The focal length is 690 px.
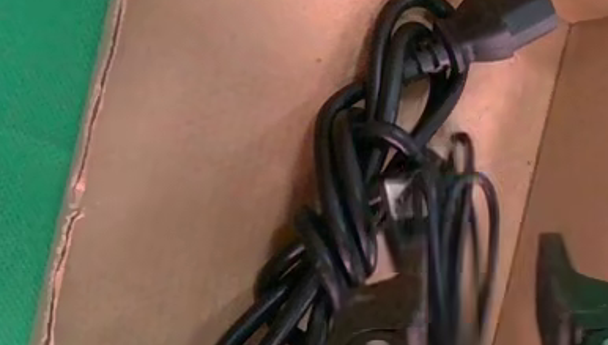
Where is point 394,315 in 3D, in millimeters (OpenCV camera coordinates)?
(15, 25, 116)

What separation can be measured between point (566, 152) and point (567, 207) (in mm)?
24

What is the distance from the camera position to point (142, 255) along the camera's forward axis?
0.708ft

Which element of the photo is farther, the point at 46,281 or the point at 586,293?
the point at 46,281

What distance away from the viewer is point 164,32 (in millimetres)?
215

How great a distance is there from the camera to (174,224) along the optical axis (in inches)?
8.62

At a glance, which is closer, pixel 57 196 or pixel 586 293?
pixel 586 293

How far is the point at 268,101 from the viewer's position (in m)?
0.229

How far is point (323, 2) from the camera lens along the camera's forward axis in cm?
23.5

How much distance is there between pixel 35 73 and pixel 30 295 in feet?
0.197

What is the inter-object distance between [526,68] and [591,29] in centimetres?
3.4

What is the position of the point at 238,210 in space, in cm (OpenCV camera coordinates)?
(-2.0, 1.3, 22.7)

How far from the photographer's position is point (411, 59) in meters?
0.239

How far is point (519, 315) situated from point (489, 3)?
124 mm

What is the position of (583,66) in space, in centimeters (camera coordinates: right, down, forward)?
(11.6, -4.5, 27.6)

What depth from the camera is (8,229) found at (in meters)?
0.202

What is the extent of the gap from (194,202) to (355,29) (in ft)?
0.259

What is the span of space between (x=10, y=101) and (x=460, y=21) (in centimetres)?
13.7

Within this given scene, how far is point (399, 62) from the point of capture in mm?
234

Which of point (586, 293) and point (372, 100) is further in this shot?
point (372, 100)

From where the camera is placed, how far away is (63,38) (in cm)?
20.6
